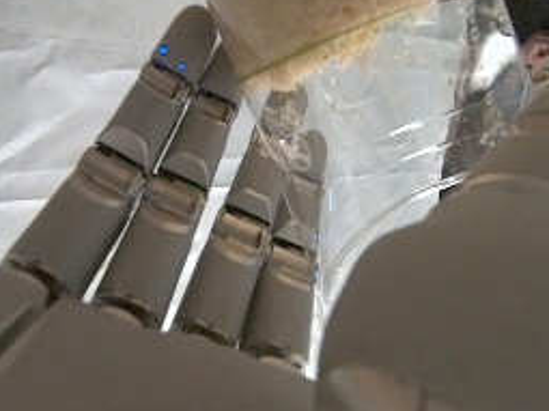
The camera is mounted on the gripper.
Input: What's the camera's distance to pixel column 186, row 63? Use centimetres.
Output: Depth: 11.9 cm.
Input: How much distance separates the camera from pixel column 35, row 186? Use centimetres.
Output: Pixel column 35, row 186 sits about 52.6 cm away.
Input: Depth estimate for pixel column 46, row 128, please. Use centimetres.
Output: It's roughly 52.2 cm from the lens.
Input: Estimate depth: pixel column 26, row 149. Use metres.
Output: Depth: 0.513 m.
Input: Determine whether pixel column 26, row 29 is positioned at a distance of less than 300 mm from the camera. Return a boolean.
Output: false
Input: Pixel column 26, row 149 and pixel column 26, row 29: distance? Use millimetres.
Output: It comes to 119 mm.
